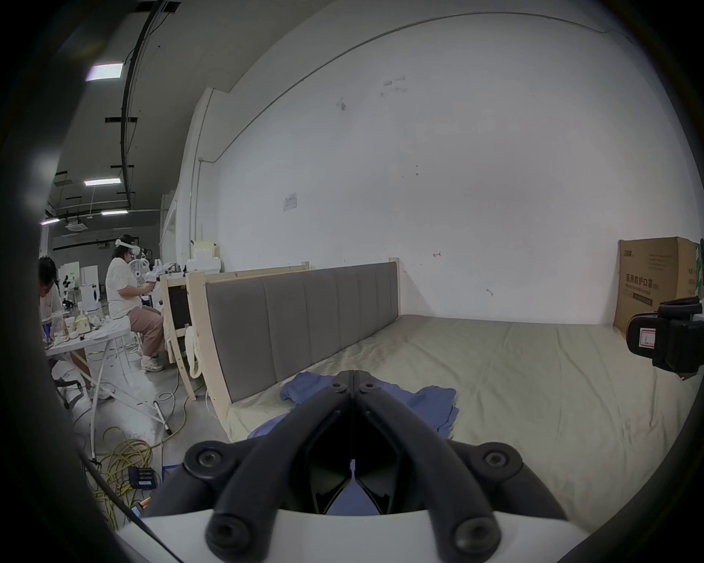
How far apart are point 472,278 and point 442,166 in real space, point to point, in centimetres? Roughly 73 centimetres.
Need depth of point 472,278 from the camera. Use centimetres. Roughly 112 centimetres.
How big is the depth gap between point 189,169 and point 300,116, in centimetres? Roughly 118 centimetres.
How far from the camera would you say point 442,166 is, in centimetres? Roughly 112 centimetres.
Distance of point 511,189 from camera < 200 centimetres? Yep.
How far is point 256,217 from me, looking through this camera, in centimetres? Roughly 238 centimetres.
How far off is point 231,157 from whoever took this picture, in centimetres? Roughly 277 centimetres.
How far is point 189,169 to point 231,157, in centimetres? Roughly 123 centimetres.
